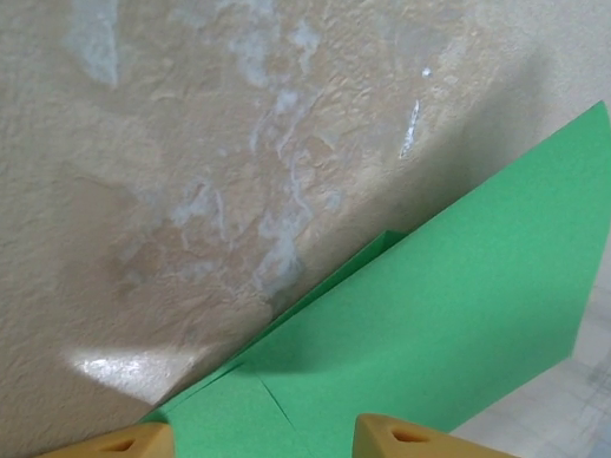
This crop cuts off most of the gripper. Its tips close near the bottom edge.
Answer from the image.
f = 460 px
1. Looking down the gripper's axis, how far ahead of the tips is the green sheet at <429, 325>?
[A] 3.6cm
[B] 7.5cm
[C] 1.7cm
[A] 3.6cm
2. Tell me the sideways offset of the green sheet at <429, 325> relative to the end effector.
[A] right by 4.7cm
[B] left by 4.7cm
[A] right by 4.7cm
